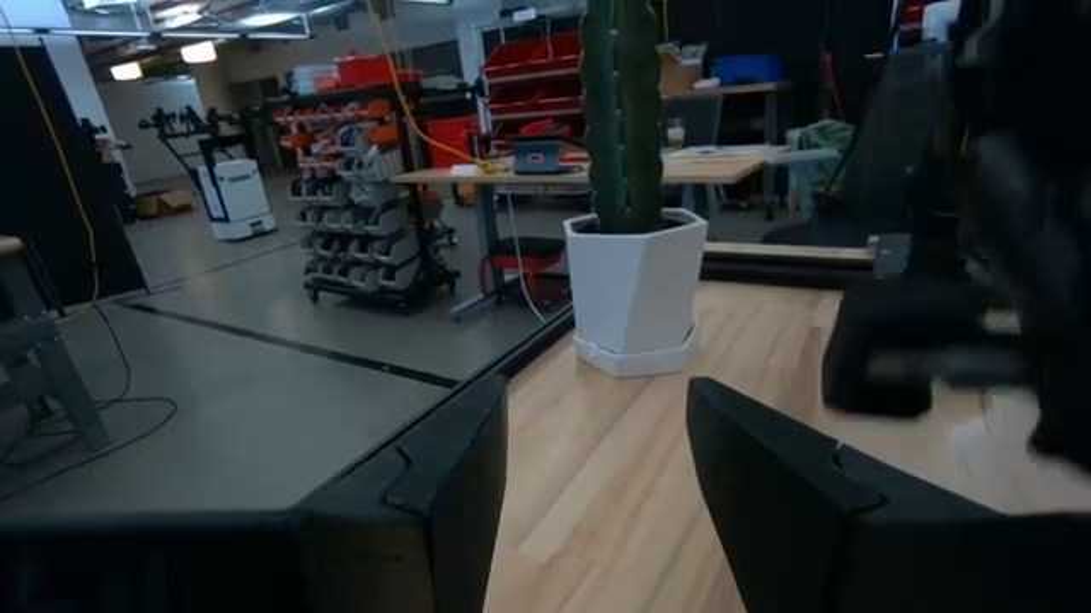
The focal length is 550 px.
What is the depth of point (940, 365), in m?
0.181
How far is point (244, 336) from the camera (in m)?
3.236
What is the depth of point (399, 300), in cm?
333.4
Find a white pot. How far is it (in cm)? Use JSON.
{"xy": [631, 293], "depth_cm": 49.8}
